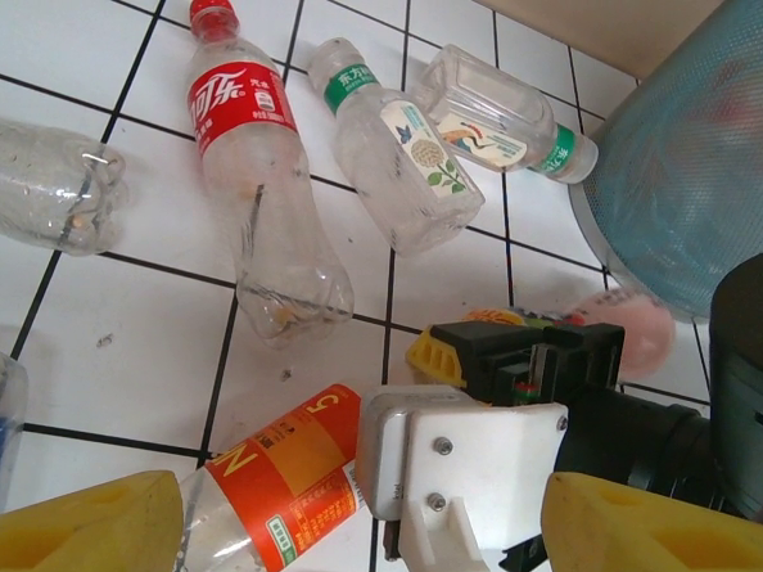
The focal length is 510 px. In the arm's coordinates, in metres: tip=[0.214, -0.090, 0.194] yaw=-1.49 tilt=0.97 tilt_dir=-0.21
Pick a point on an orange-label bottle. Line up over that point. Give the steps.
Orange-label bottle: pixel (287, 482)
Where the gripper would land: (234, 527)
Gap right in the image ≈ 0.020 m
Gap up in the image ≈ 0.018 m
Image right, in the arm's axes = (cos(yaw), sin(yaw)) = (cos(-1.49), sin(-1.49)) = (0.081, -0.997)
Image up, in the arm's axes = (-sin(yaw), cos(yaw)) = (0.997, 0.081)
Move = gap right · image right + gap up · image up = 0.020 · (0.081, -0.997) + 0.018 · (0.997, 0.081) = (0.020, -0.018) m
New position = tip + move = (0.214, -0.090) + (0.020, -0.018) = (0.234, -0.108) m
Length of the move = √(0.020² + (-0.018)²) = 0.027 m
Lined up before moving (within 0.02 m)? 0.027 ≥ 0.02, so no
